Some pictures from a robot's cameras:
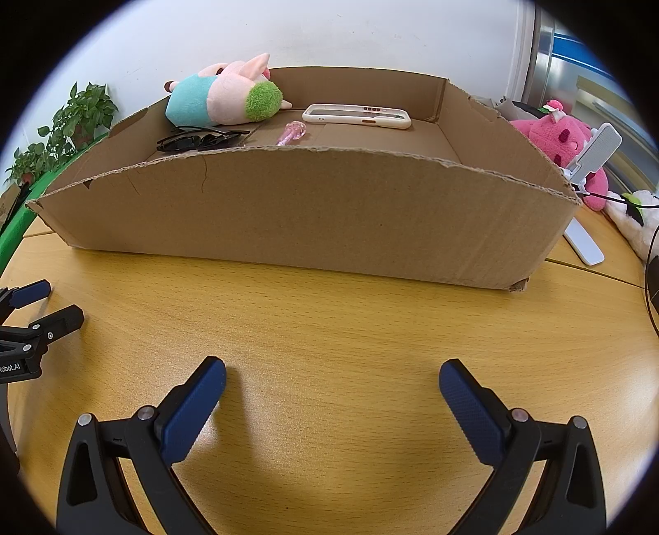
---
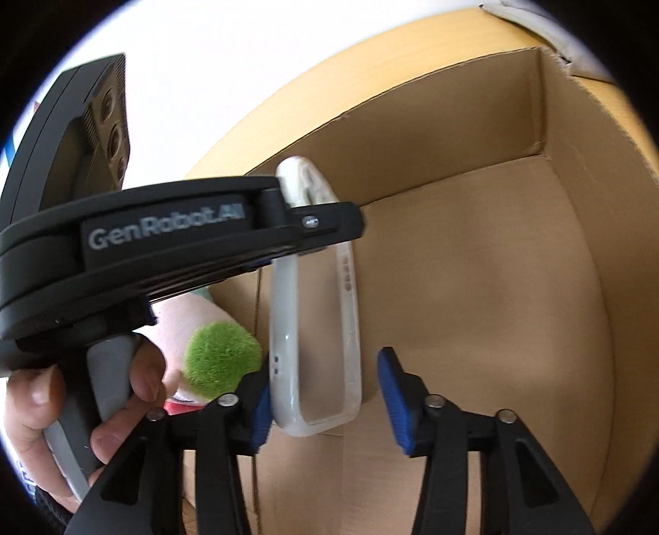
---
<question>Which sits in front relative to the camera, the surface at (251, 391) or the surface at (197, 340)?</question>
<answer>the surface at (251, 391)</answer>
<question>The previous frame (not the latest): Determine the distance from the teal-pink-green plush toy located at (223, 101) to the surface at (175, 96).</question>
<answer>approximately 9.4 centimeters</answer>
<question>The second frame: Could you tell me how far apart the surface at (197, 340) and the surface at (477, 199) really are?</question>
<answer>approximately 18.6 centimeters</answer>
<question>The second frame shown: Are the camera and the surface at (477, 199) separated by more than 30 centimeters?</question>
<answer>no</answer>
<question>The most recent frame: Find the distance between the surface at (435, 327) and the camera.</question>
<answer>approximately 11.8 centimeters</answer>
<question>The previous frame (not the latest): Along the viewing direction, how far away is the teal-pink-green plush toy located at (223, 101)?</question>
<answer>approximately 25.0 centimeters</answer>
